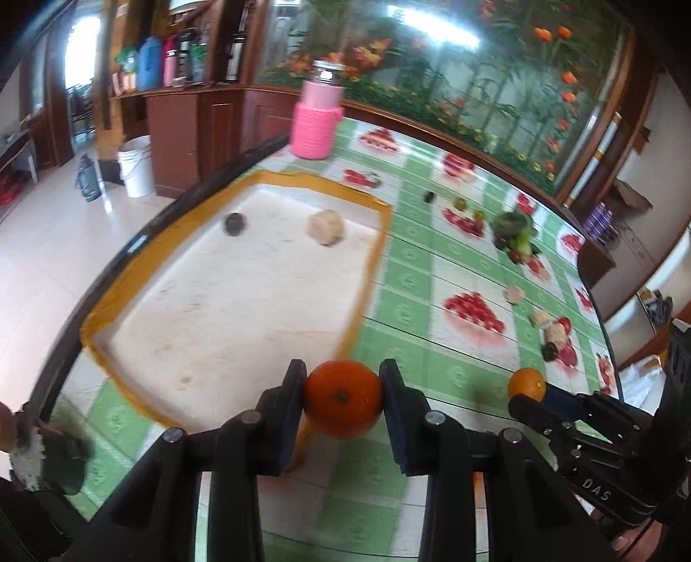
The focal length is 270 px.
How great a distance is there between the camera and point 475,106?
91.0 cm

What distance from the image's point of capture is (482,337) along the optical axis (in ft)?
0.873

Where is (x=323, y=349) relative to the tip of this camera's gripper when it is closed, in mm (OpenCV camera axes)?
(-14, 7, 81)

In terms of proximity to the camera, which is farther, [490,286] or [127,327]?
[490,286]

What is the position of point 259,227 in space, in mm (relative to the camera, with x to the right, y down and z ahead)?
(-92, -79, 284)

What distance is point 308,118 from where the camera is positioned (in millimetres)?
361

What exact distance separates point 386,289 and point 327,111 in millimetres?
309

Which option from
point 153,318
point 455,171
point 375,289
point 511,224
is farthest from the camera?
point 455,171

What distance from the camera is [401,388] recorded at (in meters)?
0.092

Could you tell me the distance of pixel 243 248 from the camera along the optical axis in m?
0.260

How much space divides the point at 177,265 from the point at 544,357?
450mm

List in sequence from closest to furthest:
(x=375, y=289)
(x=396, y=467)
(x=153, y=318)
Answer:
(x=396, y=467), (x=153, y=318), (x=375, y=289)

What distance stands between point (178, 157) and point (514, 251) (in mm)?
1608

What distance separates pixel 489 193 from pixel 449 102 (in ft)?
2.696

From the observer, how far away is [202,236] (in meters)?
0.255

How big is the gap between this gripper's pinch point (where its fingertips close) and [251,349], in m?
0.096

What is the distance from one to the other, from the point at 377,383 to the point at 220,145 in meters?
1.517

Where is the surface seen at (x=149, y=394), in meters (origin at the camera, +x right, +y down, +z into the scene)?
(-0.141, 0.071, 0.148)

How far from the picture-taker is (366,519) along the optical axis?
0.447ft

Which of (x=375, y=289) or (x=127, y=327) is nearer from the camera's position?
(x=127, y=327)

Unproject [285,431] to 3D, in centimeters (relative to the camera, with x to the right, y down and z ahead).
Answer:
(-1.7, 4.1, 7.3)

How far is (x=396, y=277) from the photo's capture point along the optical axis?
288 millimetres

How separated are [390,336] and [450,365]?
67 mm

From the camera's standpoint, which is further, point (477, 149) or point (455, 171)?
point (477, 149)

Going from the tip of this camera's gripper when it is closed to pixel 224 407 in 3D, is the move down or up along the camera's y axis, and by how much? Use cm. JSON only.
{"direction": "down", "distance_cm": 4.2}

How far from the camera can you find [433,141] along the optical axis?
101.5cm

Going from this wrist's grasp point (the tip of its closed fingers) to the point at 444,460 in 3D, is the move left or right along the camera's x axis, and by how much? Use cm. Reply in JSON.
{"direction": "right", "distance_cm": 2.7}
